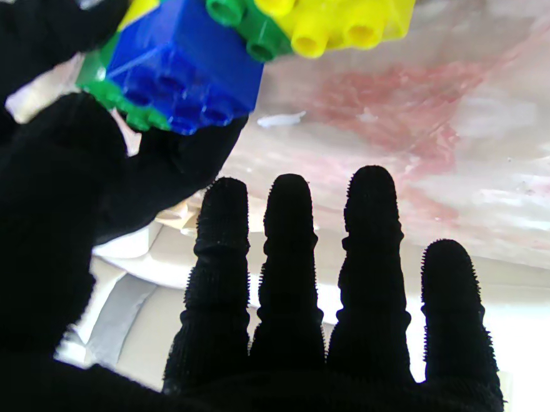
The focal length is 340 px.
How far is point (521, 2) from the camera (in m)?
0.088
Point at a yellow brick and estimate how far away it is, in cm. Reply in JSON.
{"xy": [335, 12], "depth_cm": 8.1}
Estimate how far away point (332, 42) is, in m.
0.090
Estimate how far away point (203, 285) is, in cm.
12.5
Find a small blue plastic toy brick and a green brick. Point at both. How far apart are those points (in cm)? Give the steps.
Small blue plastic toy brick: pixel (183, 69), depth ≈ 8.8 cm
Green brick: pixel (235, 13), depth ≈ 8.8 cm
Gap across the image ≈ 2.0 cm
Depth gap = 8.8 − 8.8 = 0.0 cm
Distance = √(gap across the image² + depth gap²) = √(2.0² + 0.0²) = 2.0 cm
